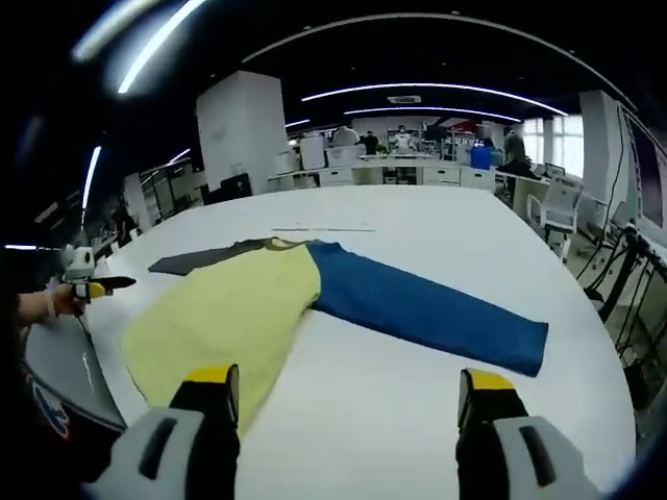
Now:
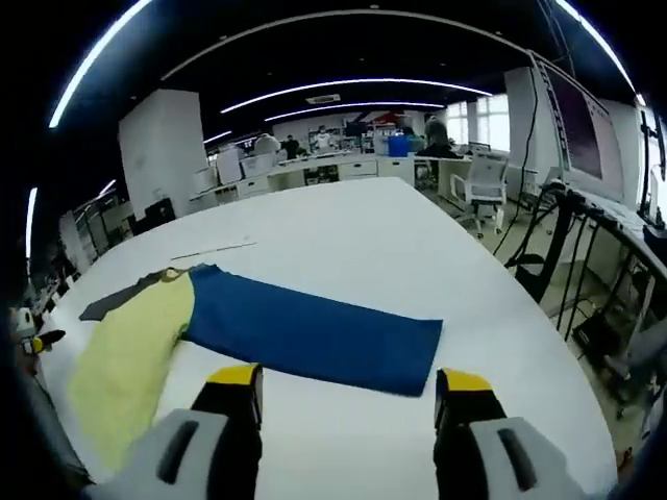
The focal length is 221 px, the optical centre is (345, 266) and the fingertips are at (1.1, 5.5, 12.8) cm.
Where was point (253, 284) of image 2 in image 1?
[380, 266]
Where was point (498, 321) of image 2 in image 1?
[578, 339]
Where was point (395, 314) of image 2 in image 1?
[510, 311]
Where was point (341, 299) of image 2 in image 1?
[461, 290]
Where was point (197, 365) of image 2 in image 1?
[333, 336]
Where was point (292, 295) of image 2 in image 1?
[419, 280]
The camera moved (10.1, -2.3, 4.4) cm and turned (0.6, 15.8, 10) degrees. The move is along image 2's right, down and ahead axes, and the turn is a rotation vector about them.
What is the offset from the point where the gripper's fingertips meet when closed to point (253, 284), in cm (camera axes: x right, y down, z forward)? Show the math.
Match in image 1: (380, 266)
Lens distortion: too large to triangulate
Depth ≈ 31.5 cm
Right of the camera ≈ -14.0 cm
Down from the camera ≈ 2.9 cm
From the fingertips = (right, down, depth) - fingertips = (-14.0, 2.9, 31.5) - (1.1, 5.5, 12.8) = (-15.1, -2.6, 18.7) cm
Between the fingers? no
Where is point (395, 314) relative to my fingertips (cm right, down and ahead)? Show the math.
Match in image 1: (510, 311)
Lens distortion: too large to triangulate
Depth ≈ 23.8 cm
Right of the camera ≈ 5.5 cm
Down from the camera ≈ 5.4 cm
From the fingertips = (right, down, depth) - fingertips = (5.5, 5.4, 23.8) - (1.1, 5.5, 12.8) = (4.4, -0.1, 11.0) cm
Between the fingers? no
